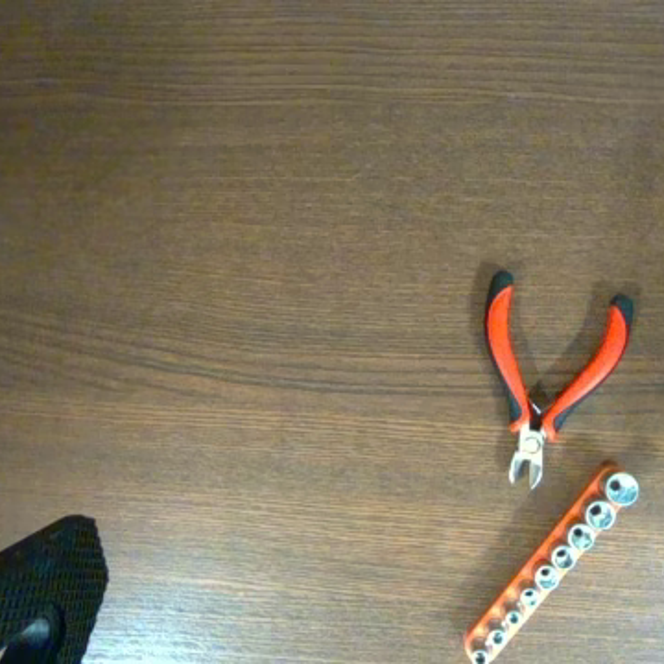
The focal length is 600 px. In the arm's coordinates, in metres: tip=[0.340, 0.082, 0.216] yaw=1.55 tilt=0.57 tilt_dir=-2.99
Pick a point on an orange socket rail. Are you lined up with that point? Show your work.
Orange socket rail: pixel (613, 487)
Spot straight below the gripper: (436, 441)
Gap right in the image: about 0.088 m
Gap up in the image: about -0.021 m
Image right, in the arm's axes = (cos(yaw), sin(yaw)) = (cos(1.55), sin(1.55)) = (0.021, 1.000)
Image up, in the arm's axes = (-sin(yaw), cos(yaw)) = (-1.000, 0.021)
Move = gap right * image right + gap up * image up = 0.088 * (0.021, 1.000) + (-0.021) * (-1.000, 0.021) = (0.023, 0.088) m
Goal = tip + move = (0.340, 0.082) + (0.023, 0.088) = (0.363, 0.170) m
Distance to move = sqrt(0.023^2 + 0.088^2) = 0.091 m
Lined up (within 0.02 m)? 0.091 >= 0.02, so no
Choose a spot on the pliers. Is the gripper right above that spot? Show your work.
Pliers: pixel (533, 425)
Spot straight below the gripper: (436, 441)
Gap right in the image: about 0.050 m
Gap up in the image: about 0.010 m
Image right, in the arm's axes = (cos(yaw), sin(yaw)) = (cos(1.55), sin(1.55)) = (0.021, 1.000)
Image up, in the arm's axes = (-sin(yaw), cos(yaw)) = (-1.000, 0.021)
Move = gap right * image right + gap up * image up = 0.050 * (0.021, 1.000) + 0.010 * (-1.000, 0.021) = (-0.009, 0.050) m
Goal = tip + move = (0.340, 0.082) + (-0.009, 0.050) = (0.331, 0.132) m
Distance to move = sqrt((-0.009)^2 + 0.050^2) = 0.051 m
Lined up (within 0.02 m)? 0.051 >= 0.02, so no
